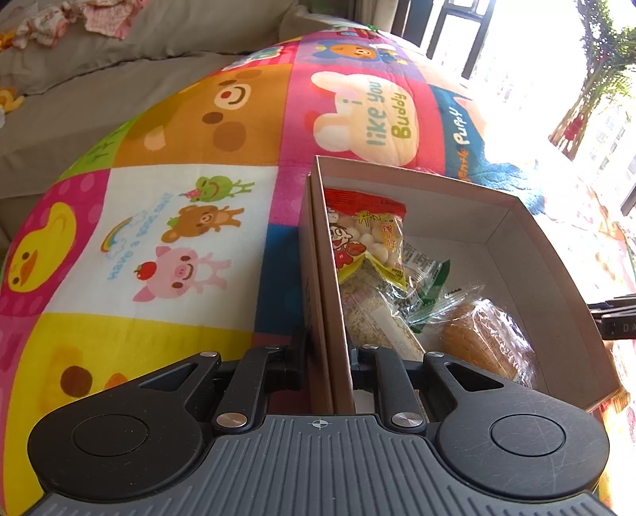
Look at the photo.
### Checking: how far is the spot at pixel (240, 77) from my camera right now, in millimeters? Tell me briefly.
The z-distance from the camera to the spot at pixel (240, 77) is 328 mm.

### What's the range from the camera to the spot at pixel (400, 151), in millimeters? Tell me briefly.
The spot at pixel (400, 151) appears at a camera distance of 325 mm.

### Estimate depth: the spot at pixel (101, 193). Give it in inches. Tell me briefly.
Along the camera's viewing axis, the spot at pixel (101, 193) is 10.4 in out.

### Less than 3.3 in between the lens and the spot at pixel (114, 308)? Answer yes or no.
No

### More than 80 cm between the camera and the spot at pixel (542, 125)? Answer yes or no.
Yes

